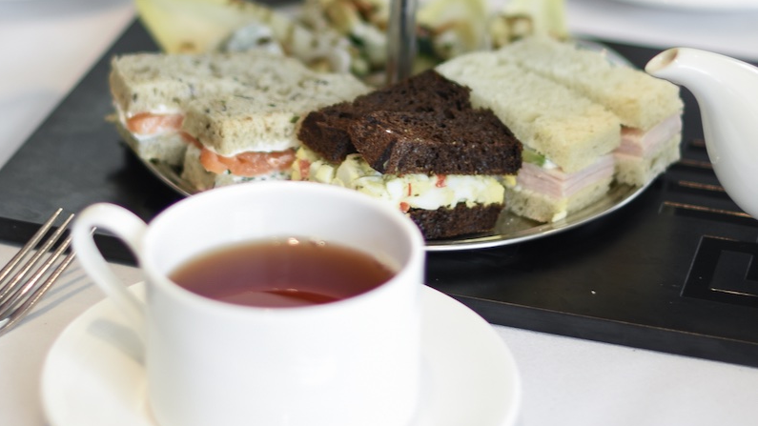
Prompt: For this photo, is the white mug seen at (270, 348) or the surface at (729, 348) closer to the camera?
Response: the white mug seen at (270, 348)

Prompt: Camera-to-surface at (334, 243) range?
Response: approximately 75.3 cm

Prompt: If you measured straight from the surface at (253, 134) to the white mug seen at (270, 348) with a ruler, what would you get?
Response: approximately 17.8 cm

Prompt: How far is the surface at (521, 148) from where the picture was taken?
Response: approximately 85.5 cm

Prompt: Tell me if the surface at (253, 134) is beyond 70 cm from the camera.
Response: yes

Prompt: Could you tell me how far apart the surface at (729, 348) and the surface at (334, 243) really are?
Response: approximately 16.2 cm

